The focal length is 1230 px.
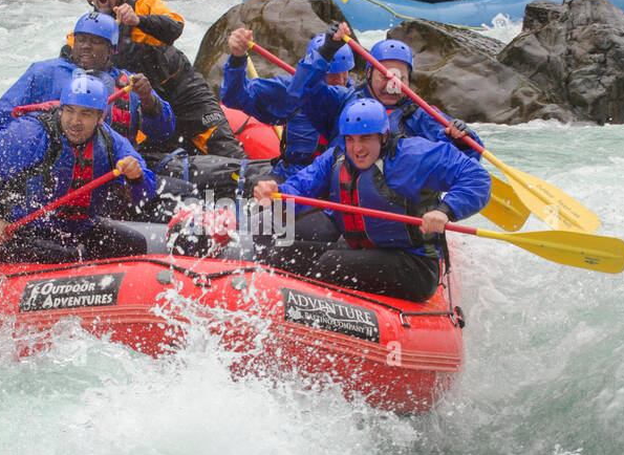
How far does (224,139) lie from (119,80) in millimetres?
950

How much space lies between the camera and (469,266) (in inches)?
278

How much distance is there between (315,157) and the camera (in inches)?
254

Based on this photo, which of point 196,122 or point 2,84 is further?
point 2,84

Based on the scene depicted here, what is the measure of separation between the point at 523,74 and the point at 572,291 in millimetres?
3356

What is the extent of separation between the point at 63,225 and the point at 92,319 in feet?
1.98

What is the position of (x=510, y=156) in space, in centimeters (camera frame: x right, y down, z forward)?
(136, -48, 860)

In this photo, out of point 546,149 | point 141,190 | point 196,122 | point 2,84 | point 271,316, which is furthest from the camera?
point 2,84

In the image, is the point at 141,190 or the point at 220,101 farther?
the point at 220,101

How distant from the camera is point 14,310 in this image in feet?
17.0

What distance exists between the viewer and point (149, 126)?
22.3 feet

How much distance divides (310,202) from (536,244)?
1.08 metres

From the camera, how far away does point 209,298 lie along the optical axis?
16.7 ft

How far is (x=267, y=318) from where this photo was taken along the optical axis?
504cm

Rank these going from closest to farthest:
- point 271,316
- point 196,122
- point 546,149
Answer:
1. point 271,316
2. point 196,122
3. point 546,149

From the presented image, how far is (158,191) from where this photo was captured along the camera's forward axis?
6.37 m

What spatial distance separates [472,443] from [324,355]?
833 mm

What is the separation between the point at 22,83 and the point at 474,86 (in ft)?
14.2

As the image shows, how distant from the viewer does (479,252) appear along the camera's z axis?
7309 millimetres

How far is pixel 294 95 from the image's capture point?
6571mm

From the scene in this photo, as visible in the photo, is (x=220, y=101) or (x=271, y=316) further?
(x=220, y=101)

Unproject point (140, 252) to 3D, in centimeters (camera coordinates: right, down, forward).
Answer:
(-79, 11, 560)

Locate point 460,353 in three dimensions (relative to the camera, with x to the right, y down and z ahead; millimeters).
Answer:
(647, 552, 5416)
